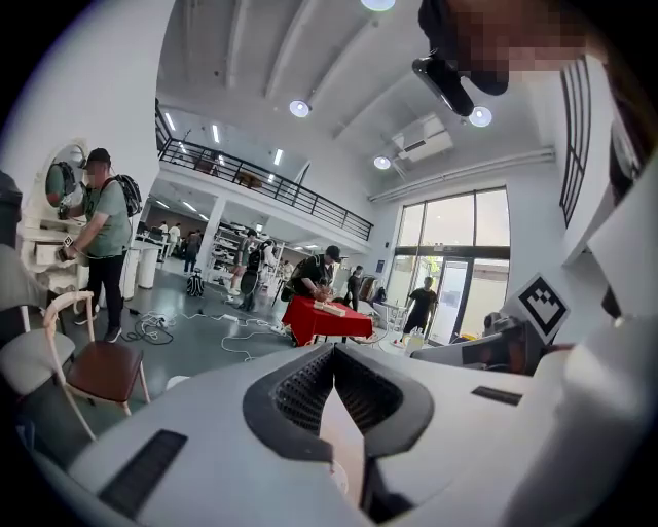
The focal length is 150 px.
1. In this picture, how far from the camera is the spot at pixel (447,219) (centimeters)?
396.3 cm
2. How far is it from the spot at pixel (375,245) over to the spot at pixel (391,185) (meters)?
2.570 m
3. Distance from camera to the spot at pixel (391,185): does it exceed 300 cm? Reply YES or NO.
YES
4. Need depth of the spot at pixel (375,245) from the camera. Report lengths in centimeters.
582.3 cm
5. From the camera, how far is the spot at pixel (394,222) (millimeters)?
5347 mm
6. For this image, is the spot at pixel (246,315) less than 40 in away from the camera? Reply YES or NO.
NO
